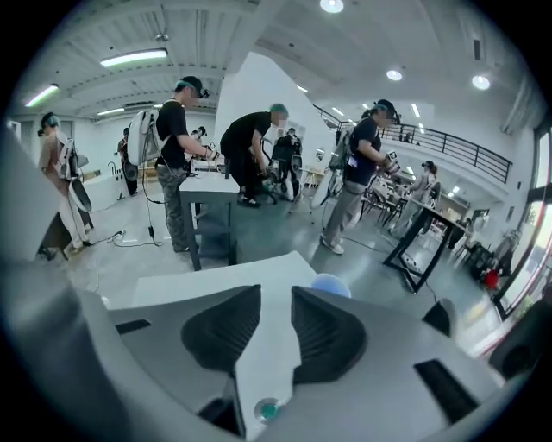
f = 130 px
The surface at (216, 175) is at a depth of 1.16m.
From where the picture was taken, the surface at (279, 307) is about 0.22m away.
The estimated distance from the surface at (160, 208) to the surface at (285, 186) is 2.27m.
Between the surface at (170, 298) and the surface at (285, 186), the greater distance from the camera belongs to the surface at (285, 186).
